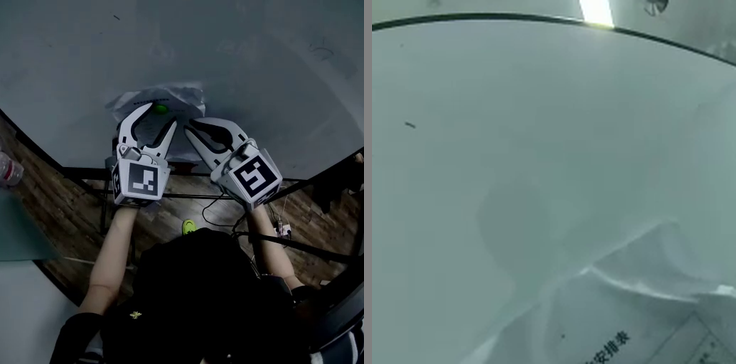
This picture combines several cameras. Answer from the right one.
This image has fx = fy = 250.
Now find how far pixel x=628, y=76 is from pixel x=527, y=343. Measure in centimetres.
30.3 centimetres
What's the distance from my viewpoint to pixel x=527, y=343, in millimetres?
101 millimetres
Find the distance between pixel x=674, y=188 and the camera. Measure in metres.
0.177 metres
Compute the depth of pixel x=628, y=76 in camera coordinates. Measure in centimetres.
30.1 centimetres
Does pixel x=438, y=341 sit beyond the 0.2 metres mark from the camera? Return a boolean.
False
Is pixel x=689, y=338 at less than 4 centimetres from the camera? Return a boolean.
False
